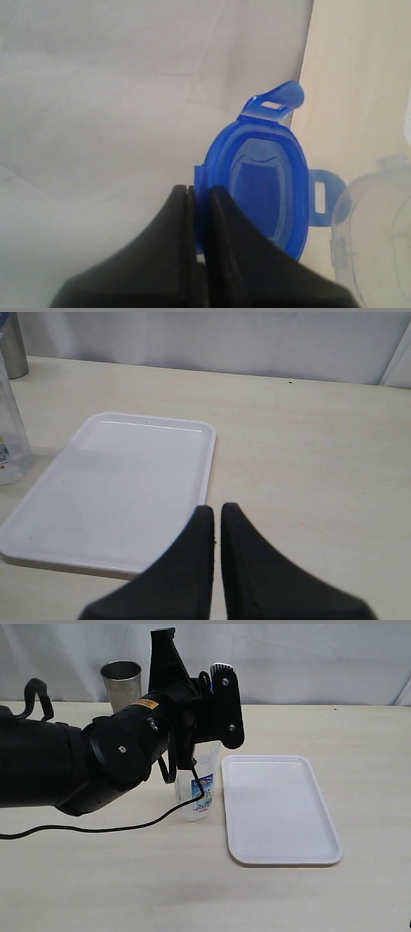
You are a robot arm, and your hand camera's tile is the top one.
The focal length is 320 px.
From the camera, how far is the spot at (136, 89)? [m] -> About 0.473 m from the camera.
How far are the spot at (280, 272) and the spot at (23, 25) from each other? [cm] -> Approximately 48.9 cm.
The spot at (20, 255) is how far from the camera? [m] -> 0.429 m.
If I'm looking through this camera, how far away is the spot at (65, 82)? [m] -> The camera is 0.448 m from the spot at (65, 82).
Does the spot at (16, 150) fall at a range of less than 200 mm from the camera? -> No.
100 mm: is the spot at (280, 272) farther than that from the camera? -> No.
